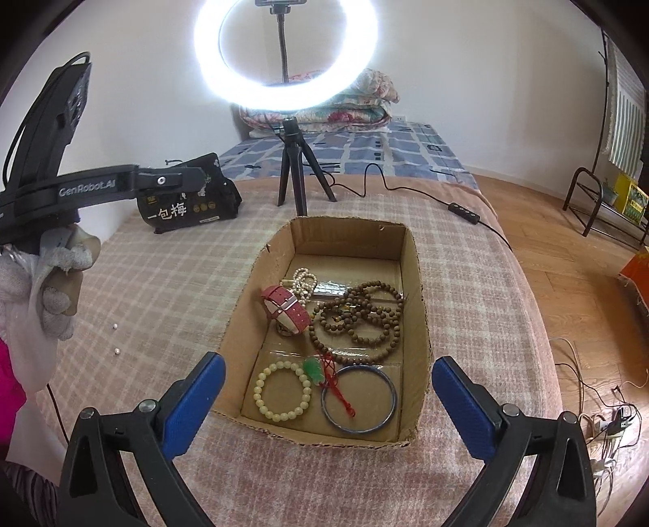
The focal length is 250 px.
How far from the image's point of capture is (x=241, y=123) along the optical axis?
1.090 metres

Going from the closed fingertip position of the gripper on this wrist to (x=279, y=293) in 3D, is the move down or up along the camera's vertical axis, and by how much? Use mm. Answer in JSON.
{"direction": "up", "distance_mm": 25}

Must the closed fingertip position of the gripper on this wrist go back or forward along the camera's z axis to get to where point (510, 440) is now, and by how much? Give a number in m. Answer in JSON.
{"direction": "back", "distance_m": 0.082}

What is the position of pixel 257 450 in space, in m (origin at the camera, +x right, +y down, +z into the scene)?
(-0.065, 0.160, 0.190)

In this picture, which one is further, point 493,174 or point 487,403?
point 493,174

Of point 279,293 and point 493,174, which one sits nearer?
point 279,293

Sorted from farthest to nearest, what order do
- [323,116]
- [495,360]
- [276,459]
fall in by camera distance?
[323,116] → [495,360] → [276,459]

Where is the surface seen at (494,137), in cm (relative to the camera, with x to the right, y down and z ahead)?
(113.0, -97.5, 118.6)

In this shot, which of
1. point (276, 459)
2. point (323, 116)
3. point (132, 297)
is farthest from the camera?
point (323, 116)

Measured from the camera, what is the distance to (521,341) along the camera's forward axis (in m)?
0.235

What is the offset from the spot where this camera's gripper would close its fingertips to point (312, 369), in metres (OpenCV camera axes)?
(-0.015, 0.051, 0.107)

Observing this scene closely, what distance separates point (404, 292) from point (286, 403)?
186mm

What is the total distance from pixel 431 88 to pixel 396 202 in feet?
4.321

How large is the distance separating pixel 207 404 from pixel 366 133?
1.167 meters

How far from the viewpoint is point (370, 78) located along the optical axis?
31.12 inches

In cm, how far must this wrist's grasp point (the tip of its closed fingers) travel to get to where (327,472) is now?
14.0

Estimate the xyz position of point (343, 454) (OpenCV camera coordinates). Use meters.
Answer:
(0.015, 0.154, 0.184)

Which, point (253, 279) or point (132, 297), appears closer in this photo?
point (253, 279)

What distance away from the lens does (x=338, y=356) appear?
9.80 inches

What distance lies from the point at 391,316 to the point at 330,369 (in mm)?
92

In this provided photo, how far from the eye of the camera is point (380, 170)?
0.641 metres

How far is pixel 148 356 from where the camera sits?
26.5cm

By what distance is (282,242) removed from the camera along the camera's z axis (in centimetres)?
33.0

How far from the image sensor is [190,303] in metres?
0.327

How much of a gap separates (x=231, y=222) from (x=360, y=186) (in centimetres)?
29.4

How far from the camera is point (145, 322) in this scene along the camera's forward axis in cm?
30.6

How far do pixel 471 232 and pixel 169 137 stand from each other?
0.978 metres
